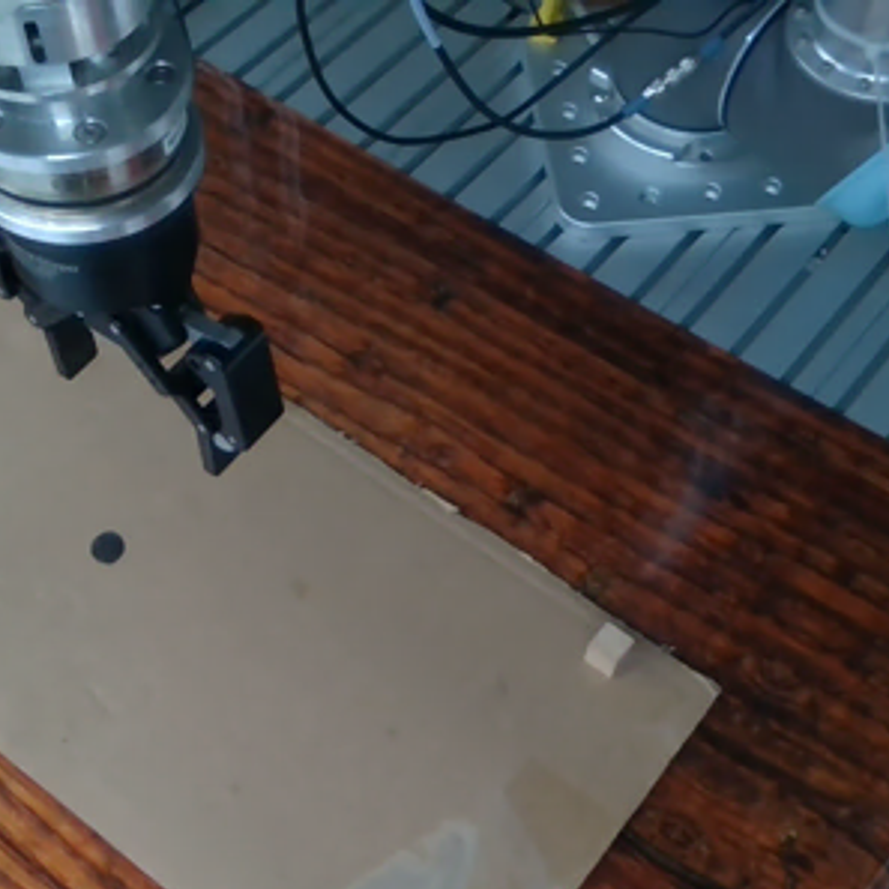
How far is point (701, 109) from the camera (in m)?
0.95
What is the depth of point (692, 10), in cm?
90.7
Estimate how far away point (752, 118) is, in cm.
91.2
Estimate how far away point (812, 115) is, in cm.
86.3
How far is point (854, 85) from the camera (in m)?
0.83
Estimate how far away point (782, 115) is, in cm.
89.0
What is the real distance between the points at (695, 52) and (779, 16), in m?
0.06
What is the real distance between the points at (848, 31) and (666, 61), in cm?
16.4
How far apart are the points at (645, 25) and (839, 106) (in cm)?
16.6
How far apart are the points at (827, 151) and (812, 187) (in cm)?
3.3
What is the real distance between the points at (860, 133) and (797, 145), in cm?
4.7
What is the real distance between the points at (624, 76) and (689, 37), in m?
0.08
